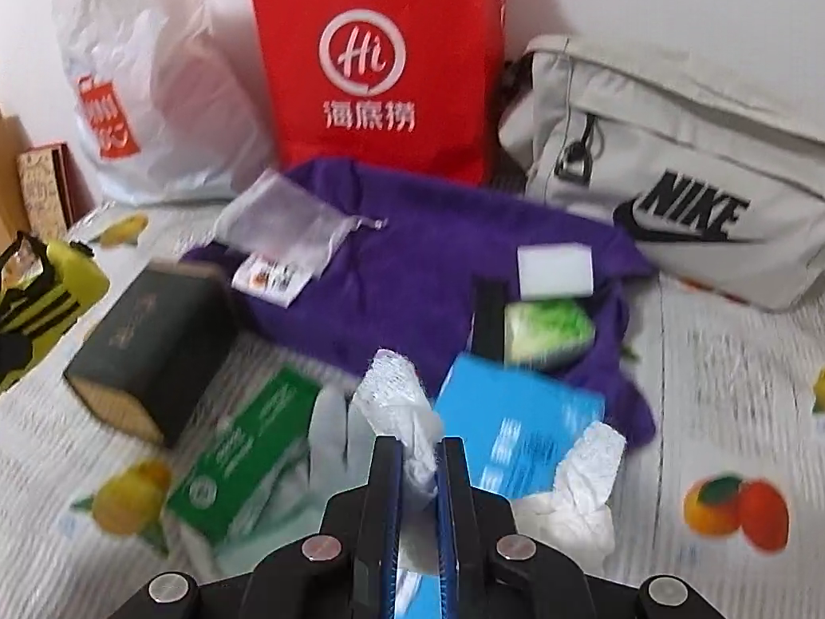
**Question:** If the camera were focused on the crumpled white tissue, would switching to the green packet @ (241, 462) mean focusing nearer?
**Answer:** No.

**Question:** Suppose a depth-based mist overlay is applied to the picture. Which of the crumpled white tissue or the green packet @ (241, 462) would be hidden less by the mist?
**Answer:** The crumpled white tissue.

